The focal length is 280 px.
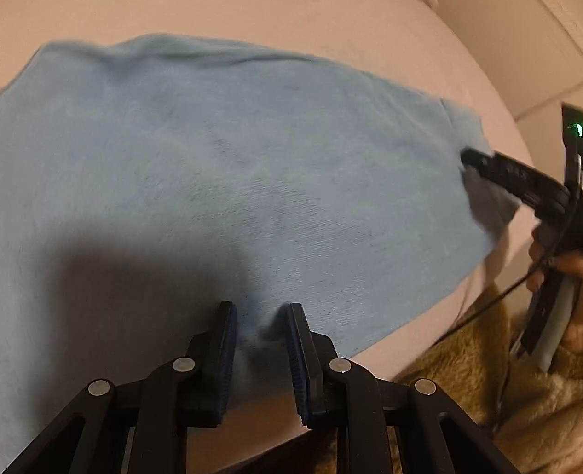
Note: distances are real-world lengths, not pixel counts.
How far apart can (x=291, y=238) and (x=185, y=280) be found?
0.054m

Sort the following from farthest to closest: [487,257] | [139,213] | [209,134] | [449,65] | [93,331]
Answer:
[449,65], [487,257], [209,134], [139,213], [93,331]

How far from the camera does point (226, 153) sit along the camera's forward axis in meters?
0.135

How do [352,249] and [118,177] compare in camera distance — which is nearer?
[118,177]

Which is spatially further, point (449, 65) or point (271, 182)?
point (449, 65)

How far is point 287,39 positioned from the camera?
20.1cm

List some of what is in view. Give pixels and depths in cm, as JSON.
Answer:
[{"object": "pants", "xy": [216, 164], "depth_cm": 13.1}]

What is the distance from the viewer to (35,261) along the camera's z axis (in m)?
0.083

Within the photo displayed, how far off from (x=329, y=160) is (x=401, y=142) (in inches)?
3.28

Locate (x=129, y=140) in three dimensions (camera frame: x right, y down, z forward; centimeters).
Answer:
(-7.7, -4.7, 11.5)

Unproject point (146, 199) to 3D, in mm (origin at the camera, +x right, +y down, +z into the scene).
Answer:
(-63, -17, 113)

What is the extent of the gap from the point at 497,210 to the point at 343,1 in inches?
13.13

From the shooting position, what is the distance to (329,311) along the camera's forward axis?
138mm

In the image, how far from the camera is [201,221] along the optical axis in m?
0.122

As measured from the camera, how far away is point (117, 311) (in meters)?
0.097

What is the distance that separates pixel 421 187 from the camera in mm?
202

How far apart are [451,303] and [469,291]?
0.118ft

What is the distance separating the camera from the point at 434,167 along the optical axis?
0.725ft
